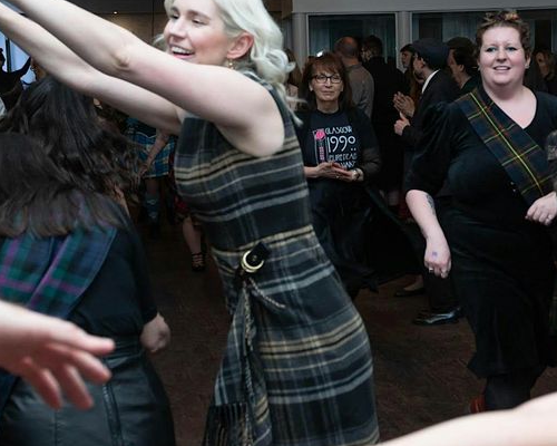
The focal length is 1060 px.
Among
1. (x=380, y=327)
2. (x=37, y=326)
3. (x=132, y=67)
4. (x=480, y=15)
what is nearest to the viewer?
(x=37, y=326)

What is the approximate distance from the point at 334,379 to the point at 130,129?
677cm

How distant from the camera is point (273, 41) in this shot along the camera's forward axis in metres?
2.00

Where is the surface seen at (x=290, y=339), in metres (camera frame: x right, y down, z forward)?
(0.02, 0.22, 1.97)

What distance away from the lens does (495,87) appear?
3226mm

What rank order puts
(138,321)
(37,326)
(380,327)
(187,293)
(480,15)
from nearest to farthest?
(37,326) → (138,321) → (380,327) → (187,293) → (480,15)

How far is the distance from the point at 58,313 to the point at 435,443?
3.84ft

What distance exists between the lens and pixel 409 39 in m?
12.0

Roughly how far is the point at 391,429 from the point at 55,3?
2.76 m

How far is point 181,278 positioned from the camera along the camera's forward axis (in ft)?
24.9

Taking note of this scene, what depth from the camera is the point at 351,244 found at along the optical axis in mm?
5081

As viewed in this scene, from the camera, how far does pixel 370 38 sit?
8268 mm

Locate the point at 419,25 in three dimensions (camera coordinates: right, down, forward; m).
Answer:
(1.63, -2.28, 12.17)

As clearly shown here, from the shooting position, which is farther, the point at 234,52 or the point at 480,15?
the point at 480,15

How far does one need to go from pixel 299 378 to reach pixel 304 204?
322 millimetres

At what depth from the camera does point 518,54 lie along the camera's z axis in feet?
10.5

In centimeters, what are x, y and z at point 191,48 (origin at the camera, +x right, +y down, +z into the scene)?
(-16, -32, 196)

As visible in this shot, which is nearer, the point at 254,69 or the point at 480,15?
the point at 254,69

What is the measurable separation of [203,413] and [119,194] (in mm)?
2463

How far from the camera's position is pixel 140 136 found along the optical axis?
302 inches

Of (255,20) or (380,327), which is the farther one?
(380,327)

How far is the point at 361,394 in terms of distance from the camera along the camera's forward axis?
203cm

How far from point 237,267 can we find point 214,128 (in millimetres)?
258
